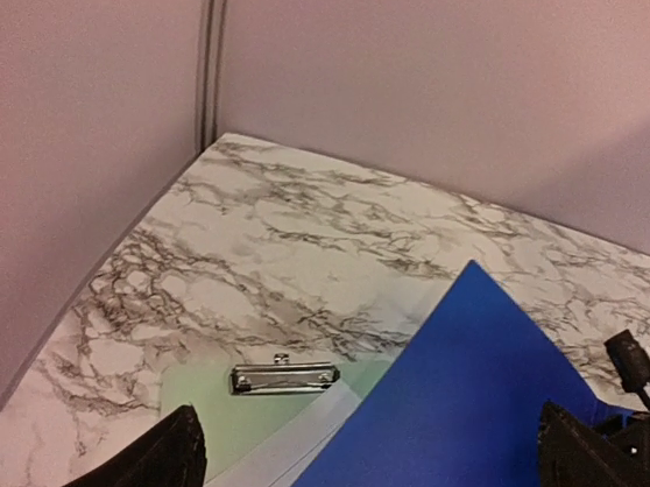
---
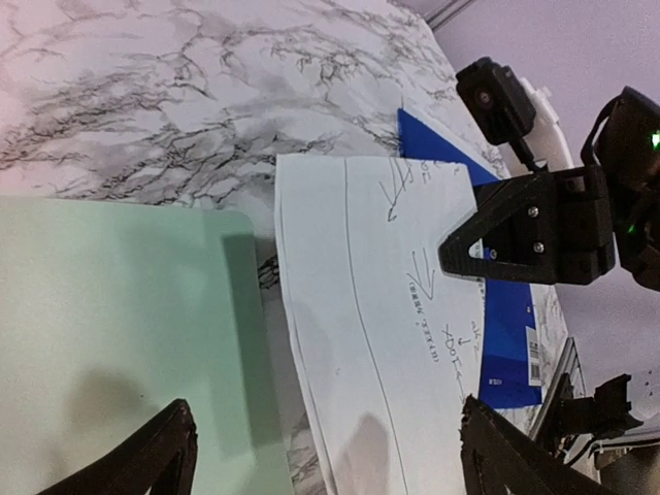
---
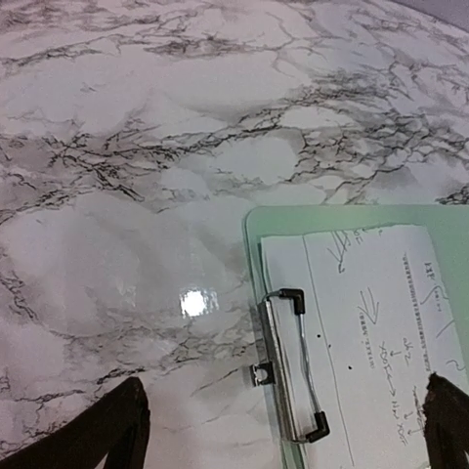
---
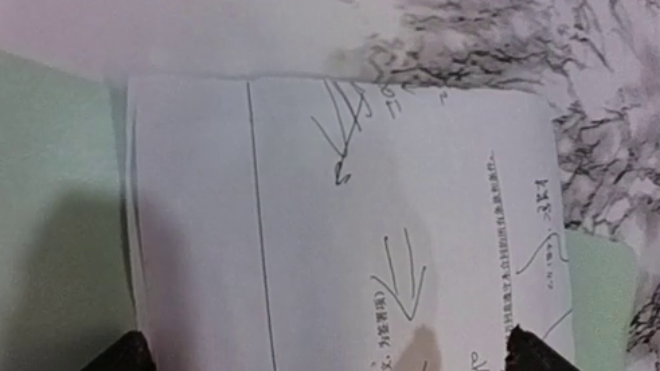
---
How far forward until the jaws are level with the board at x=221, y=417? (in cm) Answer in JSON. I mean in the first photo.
{"result_cm": 13.7}
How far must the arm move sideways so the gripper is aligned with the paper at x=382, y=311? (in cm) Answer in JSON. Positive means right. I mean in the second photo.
{"right_cm": 2.3}
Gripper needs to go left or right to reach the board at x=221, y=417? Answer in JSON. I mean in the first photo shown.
{"result": "left"}
